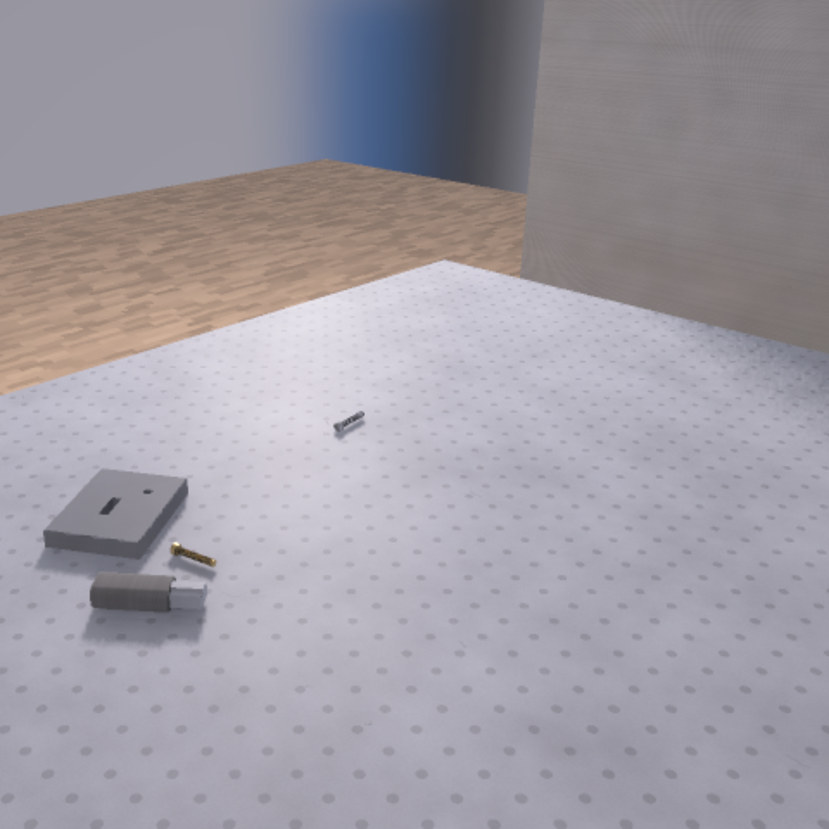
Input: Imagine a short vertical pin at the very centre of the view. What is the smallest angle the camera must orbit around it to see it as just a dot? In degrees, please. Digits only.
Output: 65
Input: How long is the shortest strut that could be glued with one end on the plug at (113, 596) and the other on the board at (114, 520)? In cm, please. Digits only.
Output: 3
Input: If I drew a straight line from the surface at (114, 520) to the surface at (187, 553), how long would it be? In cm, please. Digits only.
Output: 5
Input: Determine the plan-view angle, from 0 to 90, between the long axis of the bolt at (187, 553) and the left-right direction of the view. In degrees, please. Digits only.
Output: 27
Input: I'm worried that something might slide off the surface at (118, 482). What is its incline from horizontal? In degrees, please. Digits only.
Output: 0
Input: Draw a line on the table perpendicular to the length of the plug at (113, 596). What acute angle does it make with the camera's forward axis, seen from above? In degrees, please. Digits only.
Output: 0
